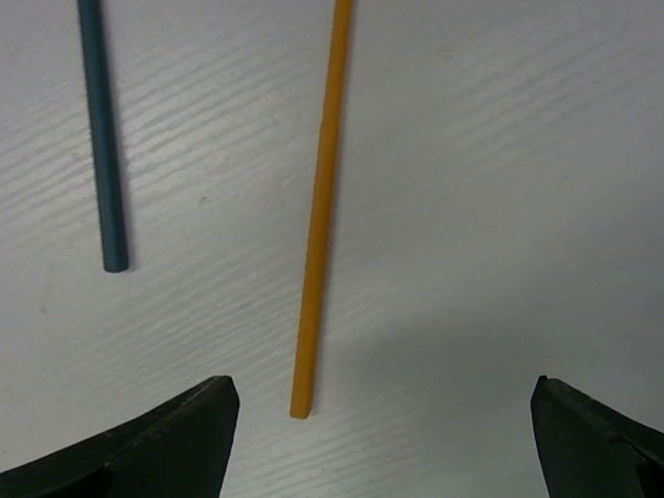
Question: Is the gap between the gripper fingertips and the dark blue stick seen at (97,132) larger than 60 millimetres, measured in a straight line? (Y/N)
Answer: Y

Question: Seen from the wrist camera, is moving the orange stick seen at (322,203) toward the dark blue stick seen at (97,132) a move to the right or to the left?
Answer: left

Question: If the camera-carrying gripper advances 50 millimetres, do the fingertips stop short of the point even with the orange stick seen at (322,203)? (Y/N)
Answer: Y

